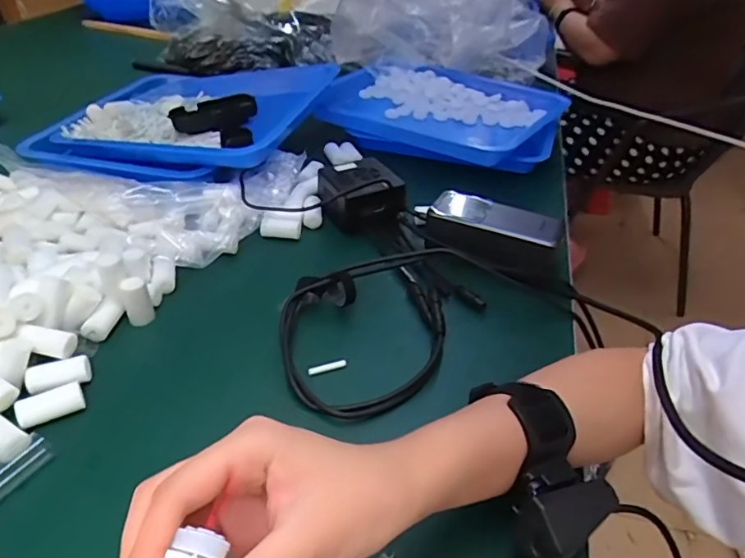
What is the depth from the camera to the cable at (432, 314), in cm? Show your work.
Edges: (282, 307), (484, 307)
Real size parallel to the image plane ≈ 17.3 cm
Apparent size = 484 - 282 = 202 px
Focal length ≈ 540 px
Distance = focal length · real size / apparent size = 540 · 17.3 / 202 = 46.2 cm
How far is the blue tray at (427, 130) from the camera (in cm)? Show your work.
Edges: (321, 97), (556, 134)
Real size parallel to the image plane ≈ 35.0 cm
Apparent size = √((556 - 321)² + (134 - 97)²) = 238 px
Distance = focal length · real size / apparent size = 540 · 35.0 / 238 = 79.4 cm
